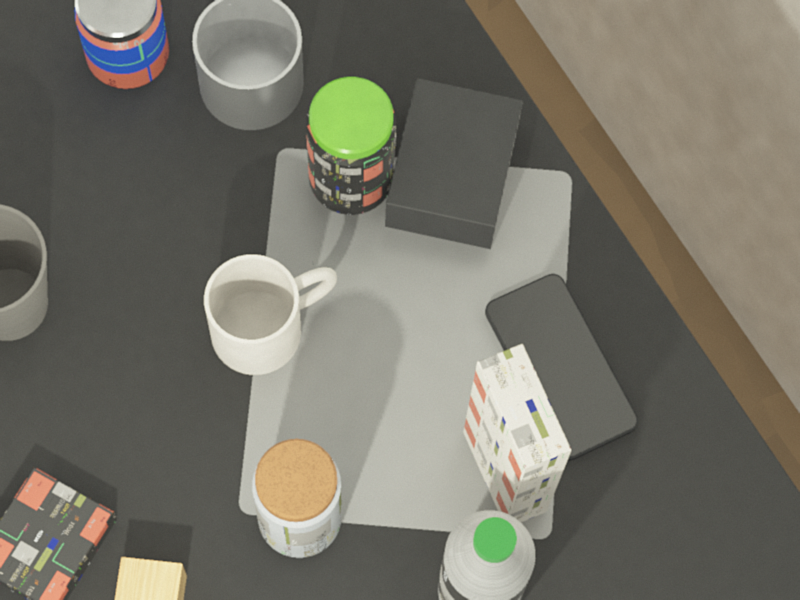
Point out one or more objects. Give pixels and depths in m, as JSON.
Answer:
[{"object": "box", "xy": [452, 163], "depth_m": 1.647}]

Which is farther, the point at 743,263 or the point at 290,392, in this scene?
the point at 743,263

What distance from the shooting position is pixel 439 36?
174.3cm

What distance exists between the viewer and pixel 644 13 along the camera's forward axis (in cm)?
215.8

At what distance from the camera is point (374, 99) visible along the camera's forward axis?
158.0cm

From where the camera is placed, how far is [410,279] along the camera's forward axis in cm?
167.0

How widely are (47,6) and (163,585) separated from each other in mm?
524

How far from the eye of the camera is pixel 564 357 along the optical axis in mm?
1642

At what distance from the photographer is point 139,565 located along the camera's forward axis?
1.540 m

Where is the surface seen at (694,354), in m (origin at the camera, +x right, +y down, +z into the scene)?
(0.239, 0.044, 1.655)

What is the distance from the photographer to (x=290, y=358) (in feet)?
5.395

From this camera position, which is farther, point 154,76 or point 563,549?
point 154,76

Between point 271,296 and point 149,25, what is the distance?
239 mm

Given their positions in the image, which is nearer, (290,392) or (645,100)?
(290,392)

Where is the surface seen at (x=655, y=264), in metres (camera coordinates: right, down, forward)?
(0.301, -0.042, 2.405)

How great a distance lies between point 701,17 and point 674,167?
0.311m

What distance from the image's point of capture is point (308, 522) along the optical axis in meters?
1.488

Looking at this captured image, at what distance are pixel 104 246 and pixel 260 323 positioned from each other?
5.74 inches
